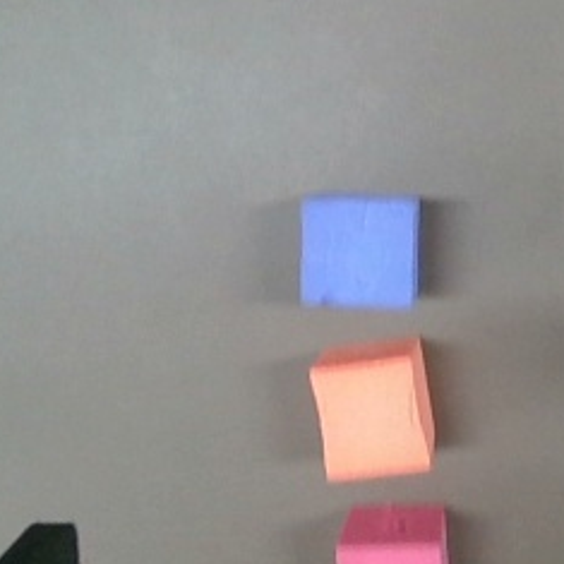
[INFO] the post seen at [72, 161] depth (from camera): Not found
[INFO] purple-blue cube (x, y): [358, 253]
